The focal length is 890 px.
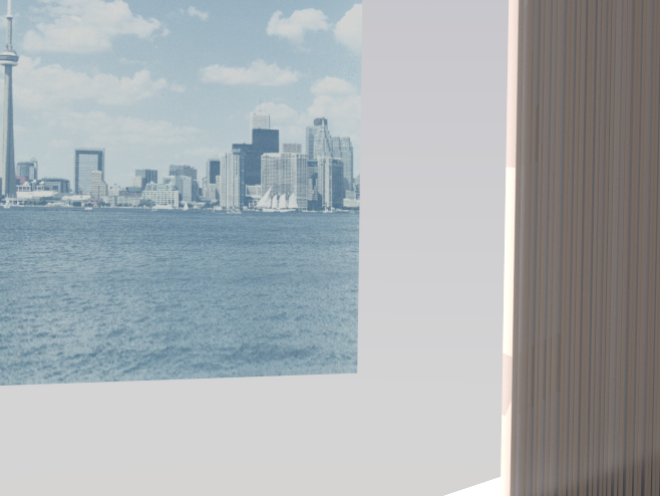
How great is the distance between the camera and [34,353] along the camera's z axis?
101ft

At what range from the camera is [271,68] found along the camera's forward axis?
31947 millimetres

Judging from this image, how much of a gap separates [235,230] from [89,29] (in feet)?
27.7

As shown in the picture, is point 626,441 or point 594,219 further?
point 626,441

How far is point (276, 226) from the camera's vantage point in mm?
32245

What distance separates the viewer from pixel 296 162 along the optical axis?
3230cm

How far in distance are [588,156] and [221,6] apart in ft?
100

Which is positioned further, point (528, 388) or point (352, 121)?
point (352, 121)

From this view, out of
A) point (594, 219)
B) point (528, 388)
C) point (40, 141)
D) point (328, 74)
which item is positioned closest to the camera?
point (528, 388)

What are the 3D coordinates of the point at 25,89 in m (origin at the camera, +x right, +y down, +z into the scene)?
(-10.17, -5.30, 30.21)

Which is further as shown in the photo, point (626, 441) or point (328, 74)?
point (328, 74)

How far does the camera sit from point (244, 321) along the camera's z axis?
32123mm

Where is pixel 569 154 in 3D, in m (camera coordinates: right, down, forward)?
(0.66, -0.26, 2.41)

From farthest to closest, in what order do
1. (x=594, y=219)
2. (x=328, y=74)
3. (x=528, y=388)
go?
(x=328, y=74)
(x=594, y=219)
(x=528, y=388)

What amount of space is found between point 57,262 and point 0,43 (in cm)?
750

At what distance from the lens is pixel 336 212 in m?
32.7

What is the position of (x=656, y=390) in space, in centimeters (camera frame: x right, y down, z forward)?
(104, 45, 279)

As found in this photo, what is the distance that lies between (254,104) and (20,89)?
7.82 m

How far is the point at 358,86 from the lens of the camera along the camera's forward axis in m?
32.7

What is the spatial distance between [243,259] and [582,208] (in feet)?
97.9

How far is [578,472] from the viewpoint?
2.51 m

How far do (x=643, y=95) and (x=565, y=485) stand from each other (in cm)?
119

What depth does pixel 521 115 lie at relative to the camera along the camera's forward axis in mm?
2249
